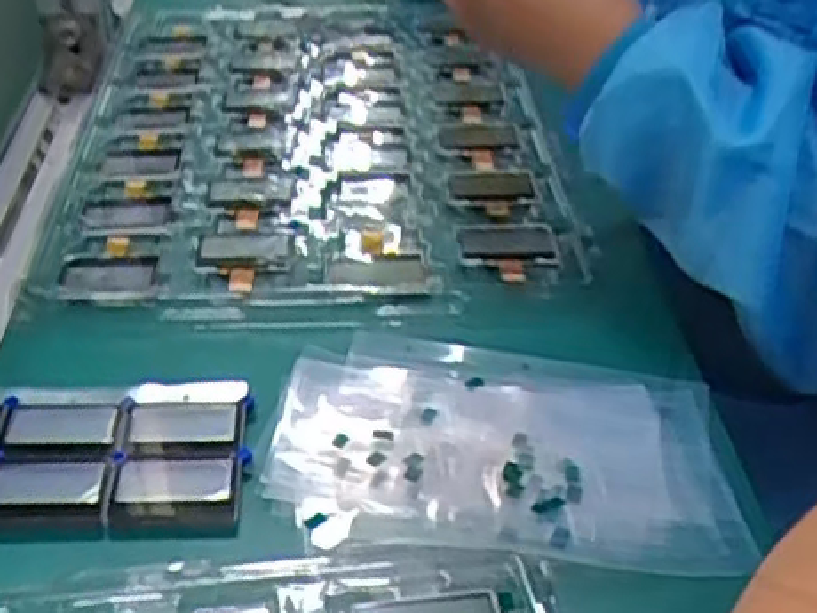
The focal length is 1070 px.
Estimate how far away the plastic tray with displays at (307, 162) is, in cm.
63.1
